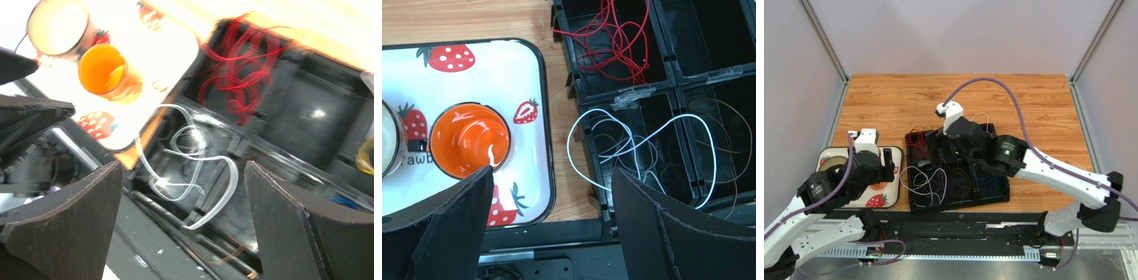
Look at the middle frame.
**Who is nearer to the camera, the strawberry-print tray at pixel (x=492, y=84) or the spot at (x=592, y=168)?**
The spot at (x=592, y=168)

**Compare the depth of the spot at (x=574, y=28) and the spot at (x=642, y=236); which is closer to the camera?**
The spot at (x=642, y=236)

**Not the pixel distance, the real one: how far is the orange cup at pixel (x=468, y=139) from the spot at (x=574, y=28)? Use m.**
Around 0.227 m

**Okay, the spot at (x=671, y=43) versus the spot at (x=506, y=120): which one's closer to the camera?**
The spot at (x=671, y=43)

**Could you tell me how far apart the strawberry-print tray at pixel (x=492, y=84) and the spot at (x=471, y=211) really are? Use m.**
Around 0.299 m

**What's the camera depth reading for the spot at (x=471, y=211)? Use m.**
Around 0.104 m

**For this image, determine the depth of the orange cup at pixel (x=468, y=139). Use m.**
Around 0.351 m

